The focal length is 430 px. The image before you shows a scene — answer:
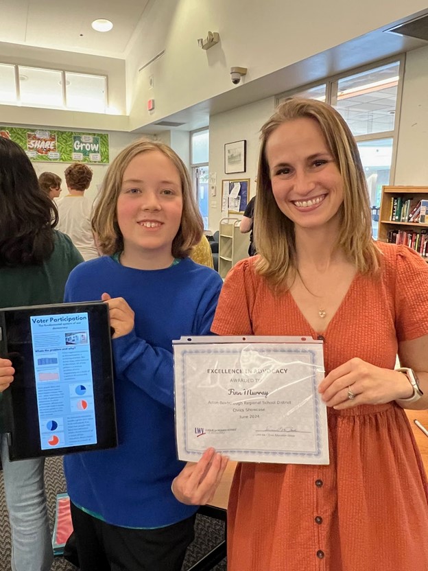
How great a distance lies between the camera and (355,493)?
33.4 inches

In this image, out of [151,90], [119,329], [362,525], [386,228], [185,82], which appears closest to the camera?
[362,525]

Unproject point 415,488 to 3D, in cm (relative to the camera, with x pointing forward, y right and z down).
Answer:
(87, 41, 42)

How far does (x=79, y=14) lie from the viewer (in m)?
8.02

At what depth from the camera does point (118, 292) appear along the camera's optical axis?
1097mm

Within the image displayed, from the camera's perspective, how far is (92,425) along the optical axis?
1026mm

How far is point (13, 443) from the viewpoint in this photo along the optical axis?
101 cm

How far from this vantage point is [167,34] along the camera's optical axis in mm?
8055

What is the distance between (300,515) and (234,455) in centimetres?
18

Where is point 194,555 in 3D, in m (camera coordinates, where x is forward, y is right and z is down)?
(1.98, -0.09, 1.25)

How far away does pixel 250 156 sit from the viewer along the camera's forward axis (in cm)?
712

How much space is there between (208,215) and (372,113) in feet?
13.4

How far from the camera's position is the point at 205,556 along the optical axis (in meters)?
1.76

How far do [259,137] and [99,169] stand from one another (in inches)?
398

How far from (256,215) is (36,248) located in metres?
0.68

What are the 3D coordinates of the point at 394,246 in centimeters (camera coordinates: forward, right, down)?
(97, 41, -9)

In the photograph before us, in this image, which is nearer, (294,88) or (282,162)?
(282,162)

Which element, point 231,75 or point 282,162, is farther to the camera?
point 231,75

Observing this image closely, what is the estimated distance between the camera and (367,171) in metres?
5.31

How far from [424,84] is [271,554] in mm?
4848

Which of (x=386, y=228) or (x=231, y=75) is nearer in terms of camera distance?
(x=386, y=228)

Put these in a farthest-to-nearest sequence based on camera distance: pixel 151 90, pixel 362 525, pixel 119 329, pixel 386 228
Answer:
1. pixel 151 90
2. pixel 386 228
3. pixel 119 329
4. pixel 362 525

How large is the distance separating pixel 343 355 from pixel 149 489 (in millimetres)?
594
